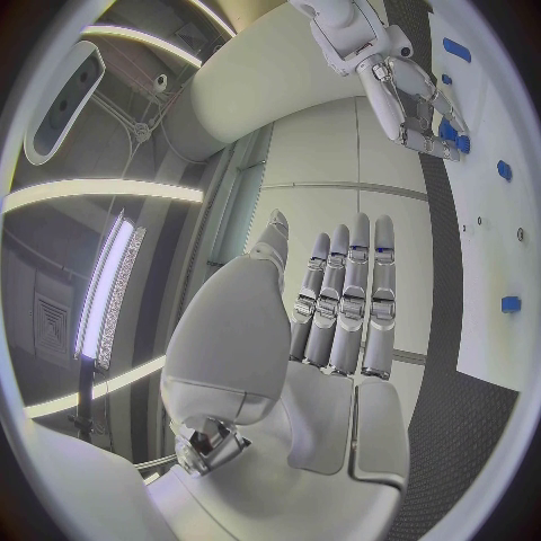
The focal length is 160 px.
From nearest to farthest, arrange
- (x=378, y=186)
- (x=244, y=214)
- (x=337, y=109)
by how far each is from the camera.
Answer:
(x=378, y=186), (x=337, y=109), (x=244, y=214)

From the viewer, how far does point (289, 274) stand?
1.089 m

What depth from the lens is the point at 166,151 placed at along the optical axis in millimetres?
1501

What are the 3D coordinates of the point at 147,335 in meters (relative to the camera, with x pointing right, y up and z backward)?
(-1.595, -0.622, -1.502)

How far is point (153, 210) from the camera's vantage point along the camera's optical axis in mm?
1507

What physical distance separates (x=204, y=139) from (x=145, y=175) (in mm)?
936

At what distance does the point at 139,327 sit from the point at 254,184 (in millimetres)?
2078

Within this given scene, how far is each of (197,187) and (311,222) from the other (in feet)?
5.487

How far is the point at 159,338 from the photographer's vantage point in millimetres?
1563

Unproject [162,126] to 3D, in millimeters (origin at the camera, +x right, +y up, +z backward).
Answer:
(-1276, 1372, -1188)

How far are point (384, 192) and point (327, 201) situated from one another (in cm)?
42.7

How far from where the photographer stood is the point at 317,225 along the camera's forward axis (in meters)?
1.059

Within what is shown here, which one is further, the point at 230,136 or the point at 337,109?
the point at 230,136

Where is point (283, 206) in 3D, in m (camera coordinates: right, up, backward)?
(0.089, 0.450, -1.228)

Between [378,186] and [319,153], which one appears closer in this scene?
[378,186]

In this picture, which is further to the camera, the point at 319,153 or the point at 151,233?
the point at 151,233

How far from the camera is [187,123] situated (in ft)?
4.045

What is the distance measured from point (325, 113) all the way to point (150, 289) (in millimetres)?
2522

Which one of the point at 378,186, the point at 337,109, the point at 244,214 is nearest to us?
the point at 378,186

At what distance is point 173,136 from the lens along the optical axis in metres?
1.359

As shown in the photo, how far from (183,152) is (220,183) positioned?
637 millimetres

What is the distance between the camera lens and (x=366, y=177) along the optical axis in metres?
0.900

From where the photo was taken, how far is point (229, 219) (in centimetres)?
197.3
